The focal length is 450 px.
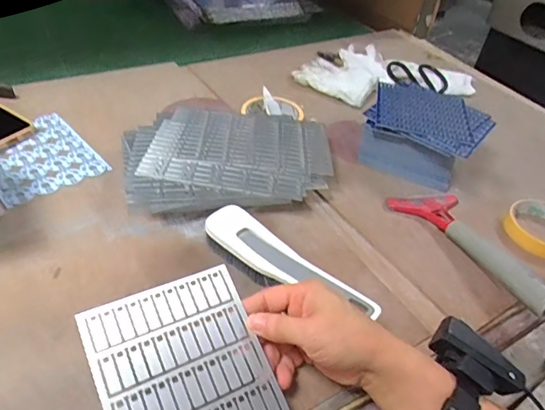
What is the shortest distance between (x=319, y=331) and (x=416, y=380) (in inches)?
3.20

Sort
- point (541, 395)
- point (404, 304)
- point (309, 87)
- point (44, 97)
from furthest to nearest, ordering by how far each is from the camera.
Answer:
point (541, 395) > point (309, 87) > point (44, 97) > point (404, 304)

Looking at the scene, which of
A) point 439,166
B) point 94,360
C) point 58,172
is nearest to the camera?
point 94,360

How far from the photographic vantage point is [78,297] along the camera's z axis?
423mm

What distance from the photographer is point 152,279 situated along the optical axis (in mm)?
449

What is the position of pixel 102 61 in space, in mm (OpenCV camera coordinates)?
(-345, -291, 918)

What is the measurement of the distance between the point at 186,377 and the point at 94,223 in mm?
231

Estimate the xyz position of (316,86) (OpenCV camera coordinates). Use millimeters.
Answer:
(77, -208, 796)

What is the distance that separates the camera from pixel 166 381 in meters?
0.330

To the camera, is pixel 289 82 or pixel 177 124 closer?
pixel 177 124

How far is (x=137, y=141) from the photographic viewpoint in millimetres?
572

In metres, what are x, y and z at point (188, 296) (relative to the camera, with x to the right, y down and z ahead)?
(-0.069, 0.074, 0.368)

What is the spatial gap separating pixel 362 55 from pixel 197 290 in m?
0.674

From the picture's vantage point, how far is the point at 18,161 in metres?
0.560

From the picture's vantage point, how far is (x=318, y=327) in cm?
33.9

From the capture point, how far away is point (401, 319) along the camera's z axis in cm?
44.8

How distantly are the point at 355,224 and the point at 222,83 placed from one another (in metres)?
0.379

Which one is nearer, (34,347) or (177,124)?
(34,347)

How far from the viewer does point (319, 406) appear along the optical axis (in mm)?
374

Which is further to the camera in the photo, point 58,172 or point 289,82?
point 289,82

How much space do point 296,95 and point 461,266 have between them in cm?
42.3

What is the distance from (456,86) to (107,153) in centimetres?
66.8

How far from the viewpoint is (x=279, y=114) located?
67.6 cm
